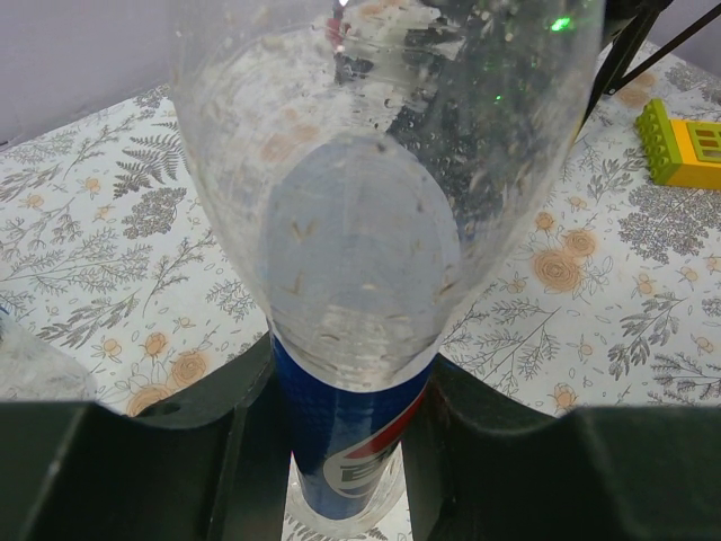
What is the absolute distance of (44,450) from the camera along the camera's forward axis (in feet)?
0.106

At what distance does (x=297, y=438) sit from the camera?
113mm

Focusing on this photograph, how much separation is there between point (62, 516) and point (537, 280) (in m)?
0.410

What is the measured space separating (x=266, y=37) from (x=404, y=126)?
0.79 inches

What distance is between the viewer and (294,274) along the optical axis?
0.211ft

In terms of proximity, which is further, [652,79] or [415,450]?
[652,79]

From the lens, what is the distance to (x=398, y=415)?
93 mm

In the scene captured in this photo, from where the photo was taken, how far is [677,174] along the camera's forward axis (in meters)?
0.436

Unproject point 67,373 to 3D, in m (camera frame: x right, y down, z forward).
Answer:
(-0.232, 0.081, 0.357)

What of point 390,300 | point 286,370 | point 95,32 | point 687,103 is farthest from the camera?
point 687,103

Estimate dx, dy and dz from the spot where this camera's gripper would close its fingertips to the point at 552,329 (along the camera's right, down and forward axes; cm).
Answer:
(17.2, 2.9, 22.4)

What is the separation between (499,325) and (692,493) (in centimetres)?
36.3

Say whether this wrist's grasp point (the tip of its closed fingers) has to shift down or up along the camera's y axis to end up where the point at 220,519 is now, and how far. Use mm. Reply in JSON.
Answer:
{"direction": "down", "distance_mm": 20}

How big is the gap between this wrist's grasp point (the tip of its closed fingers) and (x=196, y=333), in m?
0.264

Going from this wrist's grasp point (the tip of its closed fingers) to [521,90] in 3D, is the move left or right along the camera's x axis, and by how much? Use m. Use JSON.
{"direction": "right", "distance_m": 0.022}

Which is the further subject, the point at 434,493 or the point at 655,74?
the point at 655,74

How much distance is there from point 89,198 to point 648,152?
587 millimetres

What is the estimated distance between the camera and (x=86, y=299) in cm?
39.4

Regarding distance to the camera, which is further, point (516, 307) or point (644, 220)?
point (644, 220)

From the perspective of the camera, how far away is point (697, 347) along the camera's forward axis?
0.363 meters

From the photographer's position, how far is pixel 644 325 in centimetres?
37.4

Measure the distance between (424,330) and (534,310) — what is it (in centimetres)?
34.4

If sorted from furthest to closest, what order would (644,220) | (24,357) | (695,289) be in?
(644,220), (695,289), (24,357)

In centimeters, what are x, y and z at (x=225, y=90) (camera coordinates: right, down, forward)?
(-1.6, -2.4, 5.7)

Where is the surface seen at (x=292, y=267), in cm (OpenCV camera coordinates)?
(-0.9, -0.1, 6.4)

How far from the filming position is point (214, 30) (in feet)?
0.182

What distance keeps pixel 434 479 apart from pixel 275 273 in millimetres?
43
